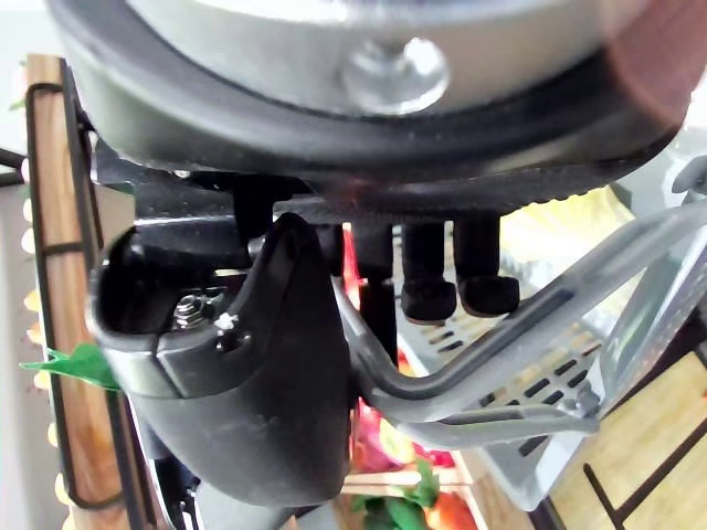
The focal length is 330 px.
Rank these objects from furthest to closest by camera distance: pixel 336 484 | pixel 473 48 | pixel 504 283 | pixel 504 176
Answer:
pixel 504 283 > pixel 336 484 > pixel 504 176 > pixel 473 48

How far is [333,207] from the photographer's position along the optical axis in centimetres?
8.5

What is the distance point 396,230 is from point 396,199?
0.200 ft

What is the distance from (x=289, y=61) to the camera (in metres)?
0.041

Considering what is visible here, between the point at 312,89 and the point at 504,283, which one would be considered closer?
the point at 312,89

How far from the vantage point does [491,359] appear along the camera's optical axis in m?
0.087

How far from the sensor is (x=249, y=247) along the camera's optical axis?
63mm

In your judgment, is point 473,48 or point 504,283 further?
point 504,283

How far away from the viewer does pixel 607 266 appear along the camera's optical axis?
89mm

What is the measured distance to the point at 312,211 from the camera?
0.290 feet

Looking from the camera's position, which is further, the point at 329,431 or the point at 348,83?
the point at 329,431

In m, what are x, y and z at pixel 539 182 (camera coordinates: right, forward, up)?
(0.034, 0.063, 0.016)

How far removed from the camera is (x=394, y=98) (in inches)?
1.78

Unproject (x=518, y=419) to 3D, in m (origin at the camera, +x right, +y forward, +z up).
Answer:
(0.063, 0.133, -0.060)

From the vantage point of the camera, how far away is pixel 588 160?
0.186 ft

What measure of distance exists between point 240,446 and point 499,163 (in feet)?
0.217

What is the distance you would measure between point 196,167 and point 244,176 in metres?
0.010

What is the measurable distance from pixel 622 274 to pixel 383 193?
72 mm

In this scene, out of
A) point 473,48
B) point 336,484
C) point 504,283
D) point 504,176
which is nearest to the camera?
point 473,48

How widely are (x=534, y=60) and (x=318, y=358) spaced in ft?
0.202

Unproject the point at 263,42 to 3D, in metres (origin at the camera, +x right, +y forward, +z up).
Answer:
(-0.012, 0.040, 0.027)

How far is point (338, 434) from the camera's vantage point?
80 millimetres

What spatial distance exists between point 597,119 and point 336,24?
4.0 cm
